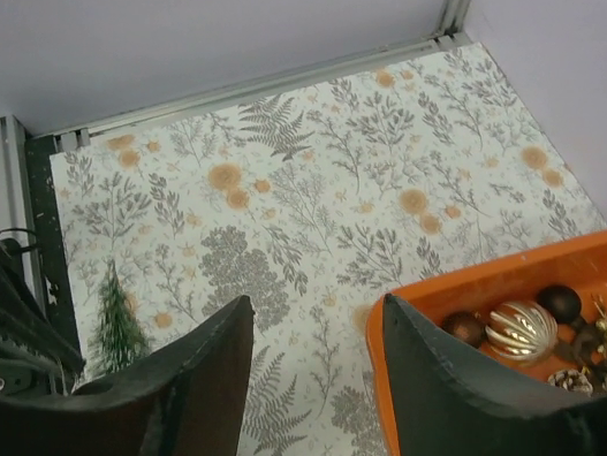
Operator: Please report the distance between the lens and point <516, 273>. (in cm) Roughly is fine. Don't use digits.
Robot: Forty-eight centimetres
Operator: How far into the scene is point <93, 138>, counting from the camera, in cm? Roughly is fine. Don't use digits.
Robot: Sixty-nine centimetres
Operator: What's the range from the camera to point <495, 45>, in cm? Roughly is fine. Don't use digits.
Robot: Seventy-three centimetres
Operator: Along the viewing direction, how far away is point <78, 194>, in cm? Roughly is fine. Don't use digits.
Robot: Sixty-three centimetres
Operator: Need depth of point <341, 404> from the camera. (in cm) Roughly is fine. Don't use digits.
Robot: Fifty centimetres
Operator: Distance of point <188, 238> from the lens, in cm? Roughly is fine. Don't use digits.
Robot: Sixty centimetres
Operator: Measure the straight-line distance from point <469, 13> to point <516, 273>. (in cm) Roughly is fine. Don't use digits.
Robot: Fifty-one centimetres
